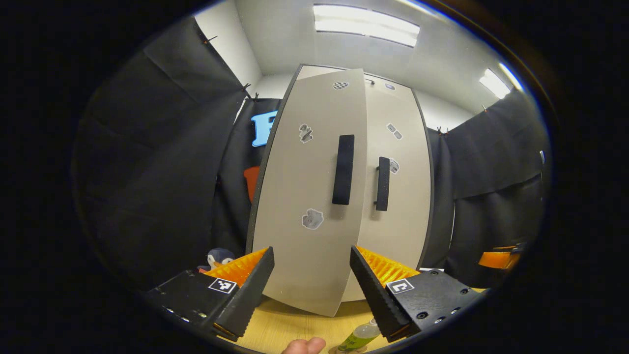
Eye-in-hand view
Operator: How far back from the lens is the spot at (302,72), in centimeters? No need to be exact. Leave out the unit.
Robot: 50
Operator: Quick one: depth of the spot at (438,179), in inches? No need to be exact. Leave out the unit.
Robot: 36
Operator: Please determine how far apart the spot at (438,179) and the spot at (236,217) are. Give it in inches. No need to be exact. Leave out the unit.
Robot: 56
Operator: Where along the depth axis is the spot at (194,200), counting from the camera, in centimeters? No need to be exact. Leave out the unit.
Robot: 63
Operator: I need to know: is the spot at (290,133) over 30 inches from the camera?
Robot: No.
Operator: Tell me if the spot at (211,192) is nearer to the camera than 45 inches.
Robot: Yes.
